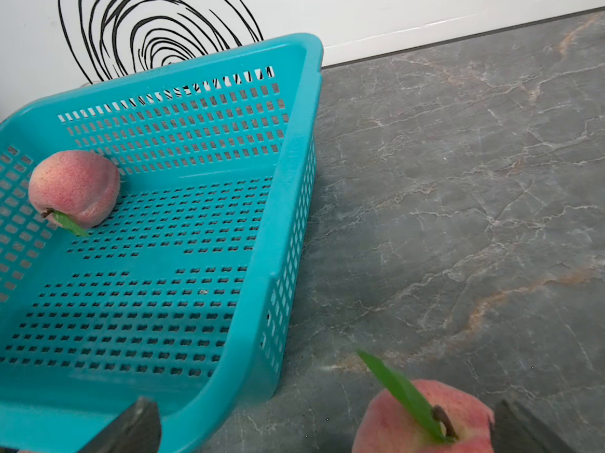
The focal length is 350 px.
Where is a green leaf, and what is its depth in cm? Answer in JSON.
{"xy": [394, 380], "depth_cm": 13.1}
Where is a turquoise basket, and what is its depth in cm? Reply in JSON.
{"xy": [10, 326], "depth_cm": 31.8}
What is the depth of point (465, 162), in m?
0.286
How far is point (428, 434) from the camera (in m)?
0.132
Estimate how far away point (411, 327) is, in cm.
21.8
